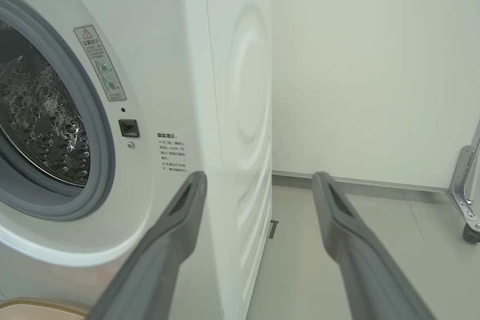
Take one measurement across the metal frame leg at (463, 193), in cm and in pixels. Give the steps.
Actual size ~ 26.2 cm
Edge pixels: (458, 157), (471, 242)
Size in pixels = sqrt((471 - 458)**2 + (242 - 157)**2) = 86 px
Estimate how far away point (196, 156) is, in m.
0.297
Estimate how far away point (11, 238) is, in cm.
47.9
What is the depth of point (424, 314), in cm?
6.1
